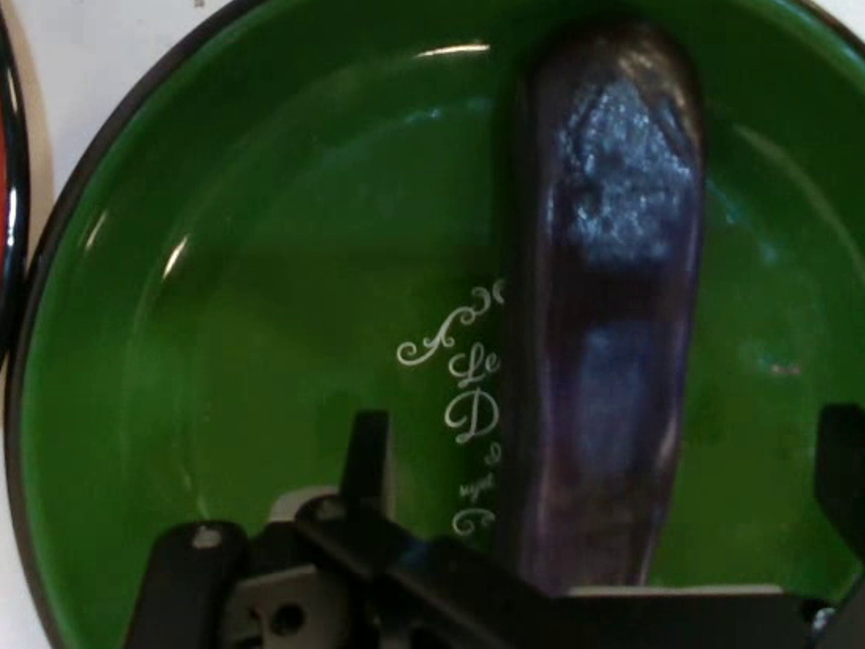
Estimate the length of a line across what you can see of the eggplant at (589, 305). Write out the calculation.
Real size ≈ 3.9 cm
Edge pixels: (516, 303), (694, 310)
Size in pixels = √((694 − 516)² + (310 − 303)²) = 178 px
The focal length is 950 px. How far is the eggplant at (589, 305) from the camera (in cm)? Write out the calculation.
Depth = focal length × real size / size in pixels = 950 × 3.9 / 178 = 20.8 cm
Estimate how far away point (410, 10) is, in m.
0.221
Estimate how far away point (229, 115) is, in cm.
22.1
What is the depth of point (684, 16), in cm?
21.7
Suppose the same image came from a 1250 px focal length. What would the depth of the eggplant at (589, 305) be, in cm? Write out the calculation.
Depth = focal length × real size / size in pixels = 1250 × 3.9 / 178 = 27.4 cm
